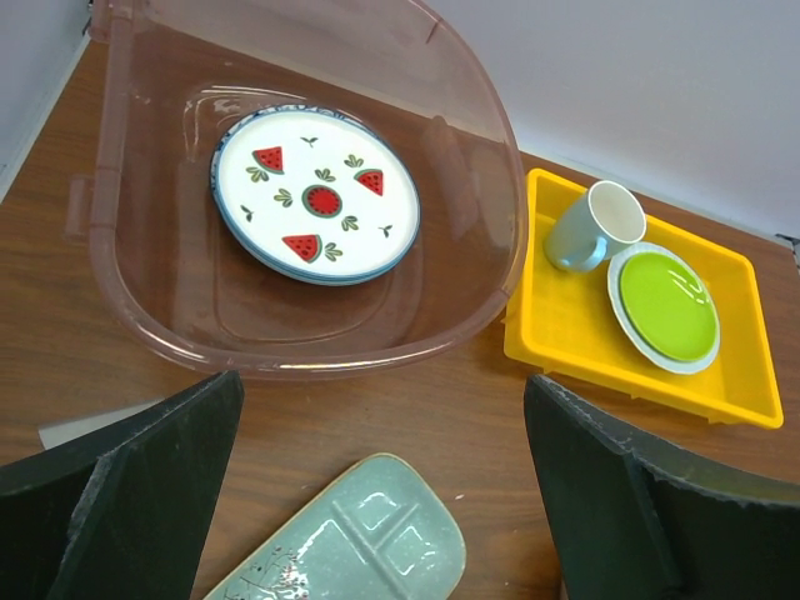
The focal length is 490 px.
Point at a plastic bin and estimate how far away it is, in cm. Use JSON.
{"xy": [195, 65], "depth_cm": 55.1}
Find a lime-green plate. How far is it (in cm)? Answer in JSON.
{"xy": [668, 303], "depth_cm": 63.1}
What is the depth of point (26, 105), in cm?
45.9
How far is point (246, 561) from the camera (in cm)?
36.6
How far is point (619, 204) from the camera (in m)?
0.57
